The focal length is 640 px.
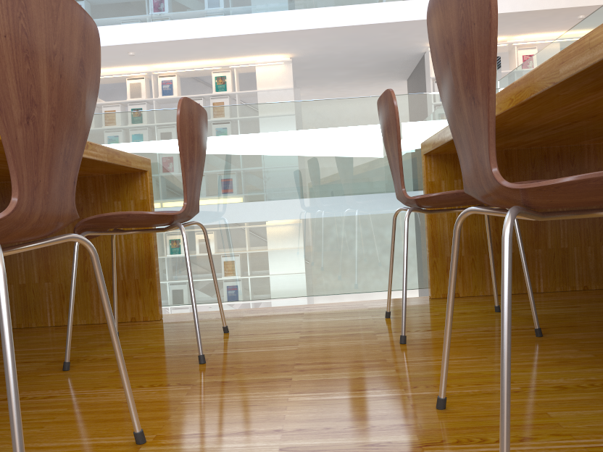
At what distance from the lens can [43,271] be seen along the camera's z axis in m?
2.38

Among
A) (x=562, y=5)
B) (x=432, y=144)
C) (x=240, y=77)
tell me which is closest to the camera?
(x=432, y=144)

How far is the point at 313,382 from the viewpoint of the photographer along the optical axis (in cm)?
140

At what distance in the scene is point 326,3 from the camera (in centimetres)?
718

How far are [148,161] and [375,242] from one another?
92 cm

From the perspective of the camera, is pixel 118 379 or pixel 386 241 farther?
pixel 386 241

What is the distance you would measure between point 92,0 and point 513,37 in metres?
5.07

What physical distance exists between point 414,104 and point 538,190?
5.88ft

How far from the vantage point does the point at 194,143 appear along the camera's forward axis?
1.76m

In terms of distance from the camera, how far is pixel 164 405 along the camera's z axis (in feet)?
4.24

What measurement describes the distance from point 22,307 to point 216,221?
80 cm

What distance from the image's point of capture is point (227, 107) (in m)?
2.50

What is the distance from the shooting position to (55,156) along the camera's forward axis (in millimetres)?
867

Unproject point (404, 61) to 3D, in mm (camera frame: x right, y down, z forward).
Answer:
(1432, -2287, 9036)

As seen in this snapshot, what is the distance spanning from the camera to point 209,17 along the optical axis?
23.4 feet

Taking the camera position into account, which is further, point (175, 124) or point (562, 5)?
point (562, 5)

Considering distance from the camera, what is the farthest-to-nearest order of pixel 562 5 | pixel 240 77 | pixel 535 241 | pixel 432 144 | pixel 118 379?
pixel 240 77 > pixel 562 5 > pixel 535 241 > pixel 432 144 > pixel 118 379

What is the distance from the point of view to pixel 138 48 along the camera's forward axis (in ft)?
24.3

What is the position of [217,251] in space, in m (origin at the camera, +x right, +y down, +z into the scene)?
(-0.33, 0.10, 2.51)

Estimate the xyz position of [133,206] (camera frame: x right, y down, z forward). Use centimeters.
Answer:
(-62, -7, 236)

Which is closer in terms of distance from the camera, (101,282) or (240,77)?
(101,282)

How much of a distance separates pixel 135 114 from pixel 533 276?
1649mm

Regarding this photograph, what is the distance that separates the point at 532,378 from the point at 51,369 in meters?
1.20
